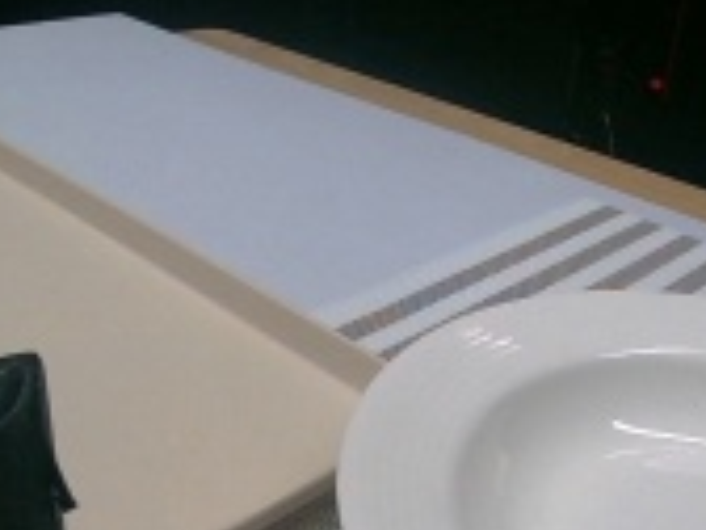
Guess how far the spot at [586, 426] is from the lens. In mm, please.
280 mm.
Range to the spot at [523, 35]? In mm, please.
1618 mm.
Going by depth from the camera, is the spot at [359, 464] the nearer one relative to the spot at [552, 368]? True or false?
True.
